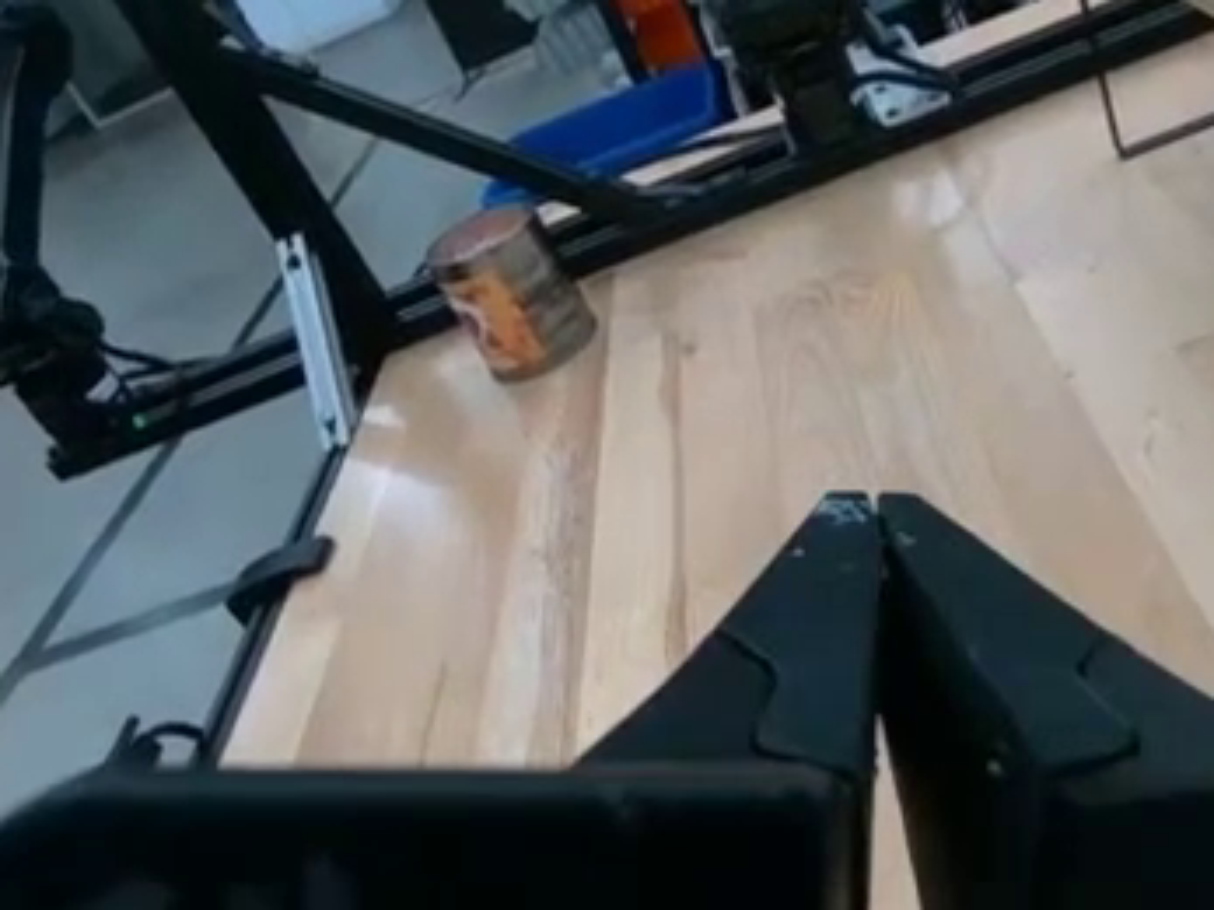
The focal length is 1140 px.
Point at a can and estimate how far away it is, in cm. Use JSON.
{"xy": [505, 281], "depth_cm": 68.2}
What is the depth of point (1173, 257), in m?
0.556
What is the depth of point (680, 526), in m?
0.529
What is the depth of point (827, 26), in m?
0.742
